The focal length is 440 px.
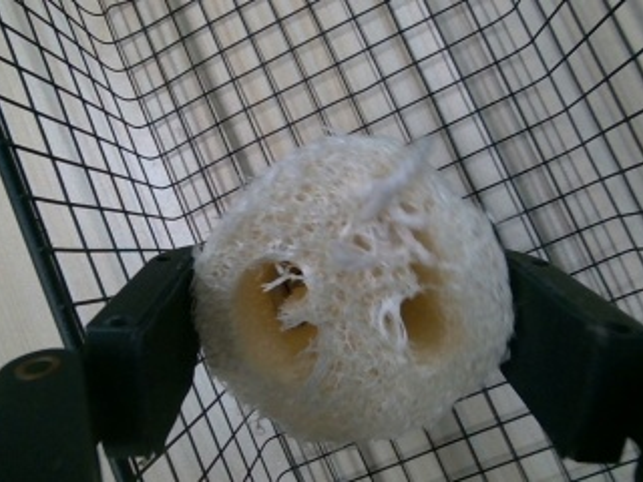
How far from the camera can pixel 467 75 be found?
16.0 cm

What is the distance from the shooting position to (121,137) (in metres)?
0.17

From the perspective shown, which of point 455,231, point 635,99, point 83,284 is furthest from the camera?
point 83,284

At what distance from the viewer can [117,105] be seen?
0.569ft

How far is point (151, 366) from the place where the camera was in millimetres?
67

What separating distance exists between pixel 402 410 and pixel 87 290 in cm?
14.9

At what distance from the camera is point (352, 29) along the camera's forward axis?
0.16 m

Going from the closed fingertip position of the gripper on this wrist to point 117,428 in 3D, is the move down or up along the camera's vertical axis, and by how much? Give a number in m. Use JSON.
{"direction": "down", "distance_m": 0.021}

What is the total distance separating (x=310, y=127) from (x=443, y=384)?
11.7 cm

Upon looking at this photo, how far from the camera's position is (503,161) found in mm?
158

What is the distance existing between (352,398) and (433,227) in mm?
31

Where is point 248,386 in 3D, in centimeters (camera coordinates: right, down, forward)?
(-1.3, 2.6, 7.7)

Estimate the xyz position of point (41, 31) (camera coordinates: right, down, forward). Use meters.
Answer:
(-0.119, -0.089, 0.178)

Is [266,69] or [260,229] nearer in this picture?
[260,229]

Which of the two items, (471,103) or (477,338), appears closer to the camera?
(477,338)

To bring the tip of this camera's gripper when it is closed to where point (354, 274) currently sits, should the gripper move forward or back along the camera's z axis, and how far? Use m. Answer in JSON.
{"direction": "back", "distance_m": 0.043}

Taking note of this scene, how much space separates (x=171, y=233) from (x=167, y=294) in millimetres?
103

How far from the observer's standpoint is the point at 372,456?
0.16m

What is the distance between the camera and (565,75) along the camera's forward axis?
0.15m

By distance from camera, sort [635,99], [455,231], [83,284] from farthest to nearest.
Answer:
1. [83,284]
2. [635,99]
3. [455,231]

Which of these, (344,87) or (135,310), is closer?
(135,310)

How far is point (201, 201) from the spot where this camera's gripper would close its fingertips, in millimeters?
80

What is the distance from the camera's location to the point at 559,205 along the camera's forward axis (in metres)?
0.16

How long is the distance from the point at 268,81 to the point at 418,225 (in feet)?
0.40

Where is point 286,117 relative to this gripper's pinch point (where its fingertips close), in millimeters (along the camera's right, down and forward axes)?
(-17, -55, 52)

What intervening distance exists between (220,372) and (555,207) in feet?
0.43

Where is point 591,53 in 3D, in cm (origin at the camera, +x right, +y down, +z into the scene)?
(9.3, -6.5, 15.4)
